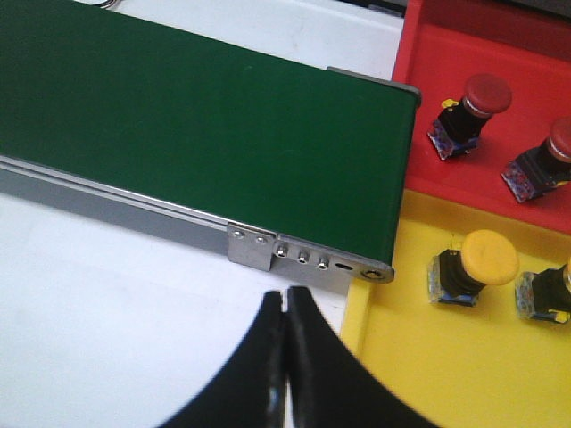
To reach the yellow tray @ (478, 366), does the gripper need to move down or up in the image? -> down
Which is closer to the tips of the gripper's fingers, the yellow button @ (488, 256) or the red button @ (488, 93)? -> the yellow button
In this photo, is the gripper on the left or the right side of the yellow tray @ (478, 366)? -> left
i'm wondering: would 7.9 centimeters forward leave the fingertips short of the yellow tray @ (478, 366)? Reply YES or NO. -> YES
